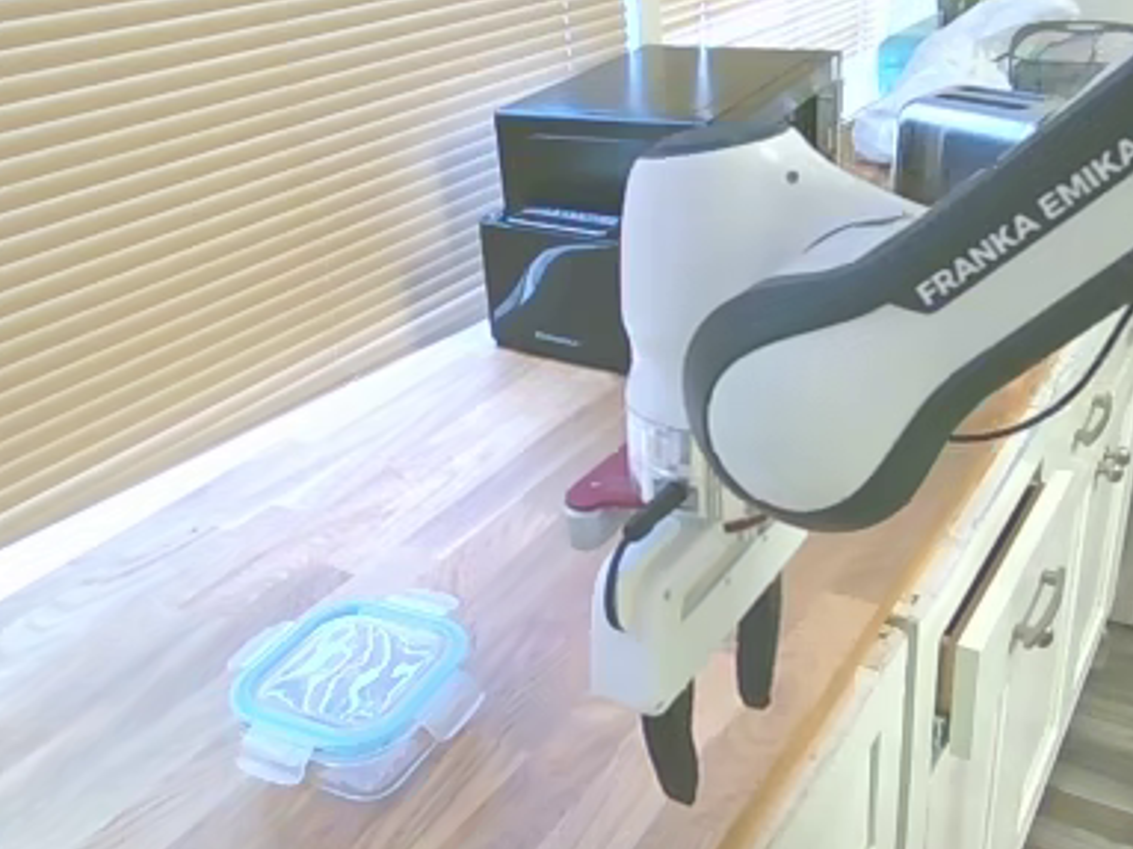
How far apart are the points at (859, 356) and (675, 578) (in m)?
0.179
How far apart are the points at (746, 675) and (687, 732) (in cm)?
9.9
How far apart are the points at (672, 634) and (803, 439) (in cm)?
17.2
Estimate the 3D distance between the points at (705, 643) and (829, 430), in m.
0.209
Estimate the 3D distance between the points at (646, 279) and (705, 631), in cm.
18.0
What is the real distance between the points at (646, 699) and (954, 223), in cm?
27.3
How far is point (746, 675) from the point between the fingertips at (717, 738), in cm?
4.3
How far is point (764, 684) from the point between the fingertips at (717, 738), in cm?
4.3
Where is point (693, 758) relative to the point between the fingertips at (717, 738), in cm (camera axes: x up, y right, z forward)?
0.4, -1.5, -5.4
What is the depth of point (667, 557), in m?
0.533
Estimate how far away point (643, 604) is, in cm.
52.5
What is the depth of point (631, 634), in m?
0.531
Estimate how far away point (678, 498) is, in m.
0.554
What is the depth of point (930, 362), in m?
0.394
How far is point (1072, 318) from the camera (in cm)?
37.5
